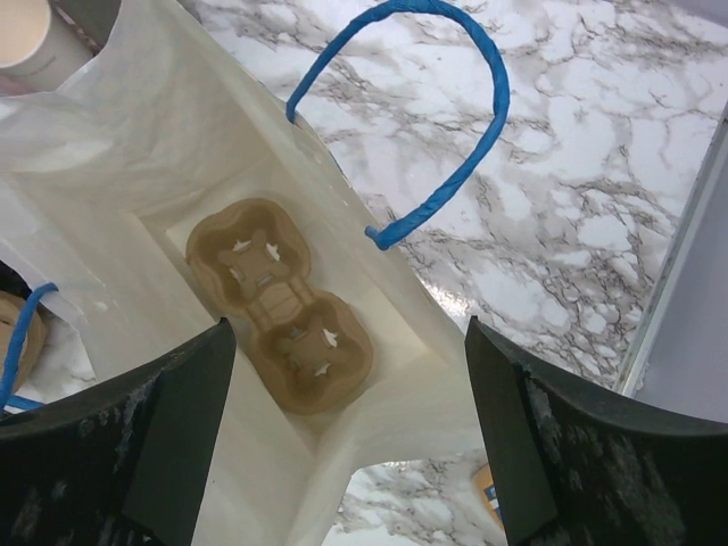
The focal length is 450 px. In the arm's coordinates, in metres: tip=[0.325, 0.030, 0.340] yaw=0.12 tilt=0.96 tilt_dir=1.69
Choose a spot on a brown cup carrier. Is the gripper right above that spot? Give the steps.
Brown cup carrier: at (248, 255)
Spot straight below the gripper: (359, 323)
Offset right in the image: about -0.115 m
Offset up in the image: about 0.071 m
Image right, in the arm's axes = (cos(yaw), sin(yaw)) = (cos(0.12), sin(0.12)) = (0.993, 0.120)
Image up, in the arm's axes = (-sin(yaw), cos(yaw)) = (-0.120, 0.993)
Move = offset right * image right + offset up * image up = -0.115 * (0.993, 0.120) + 0.071 * (-0.120, 0.993) = (-0.123, 0.057) m
New position = tip + move = (0.325, 0.030) + (-0.123, 0.057) = (0.202, 0.087) m
Length of the move = sqrt((-0.123)^2 + 0.057^2) = 0.136 m
Lined up (within 0.02 m)? 0.136 >= 0.02, so no
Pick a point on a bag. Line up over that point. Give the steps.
Bag: at (160, 135)
Spot straight below the gripper: (359, 323)
Offset right in the image: about -0.132 m
Offset up in the image: about 0.129 m
Image right, in the arm's axes = (cos(yaw), sin(yaw)) = (cos(0.12), sin(0.12)) = (0.993, 0.120)
Image up, in the arm's axes = (-sin(yaw), cos(yaw)) = (-0.120, 0.993)
Move = offset right * image right + offset up * image up = -0.132 * (0.993, 0.120) + 0.129 * (-0.120, 0.993) = (-0.147, 0.112) m
New position = tip + move = (0.325, 0.030) + (-0.147, 0.112) = (0.178, 0.142) m
Length of the move = sqrt((-0.147)^2 + 0.112^2) = 0.185 m
Lined up before the move (within 0.02 m)? 0.185 >= 0.02, so no
